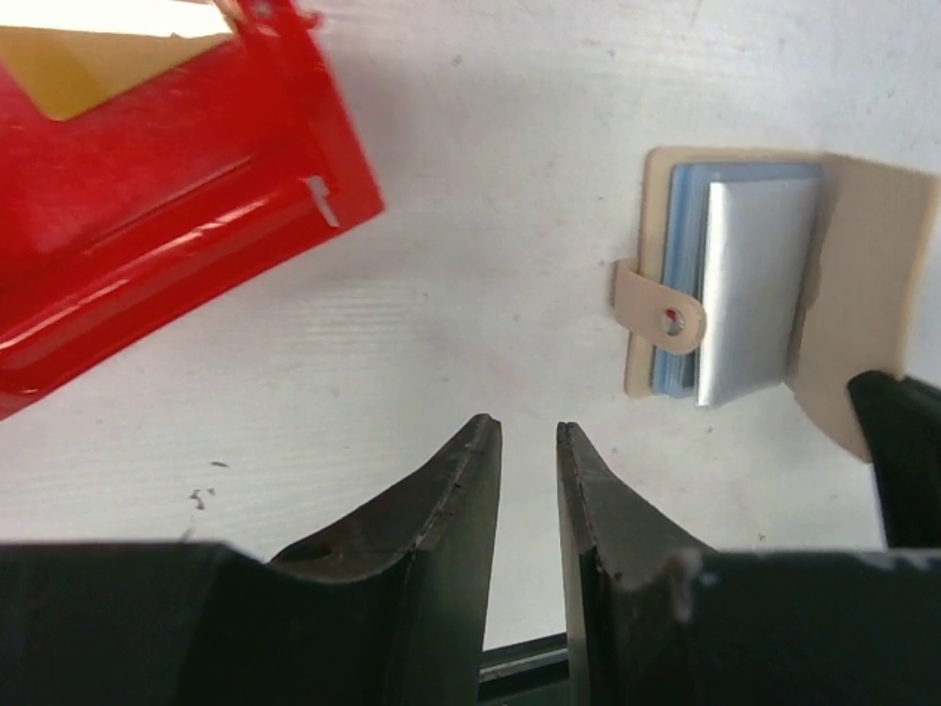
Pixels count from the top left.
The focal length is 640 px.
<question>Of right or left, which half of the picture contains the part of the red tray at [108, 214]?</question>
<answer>left</answer>
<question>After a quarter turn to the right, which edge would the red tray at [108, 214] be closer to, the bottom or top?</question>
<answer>top</answer>
